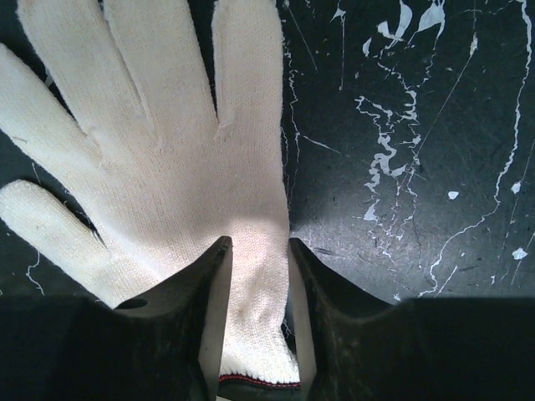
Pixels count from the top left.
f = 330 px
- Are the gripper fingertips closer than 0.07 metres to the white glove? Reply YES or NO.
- YES
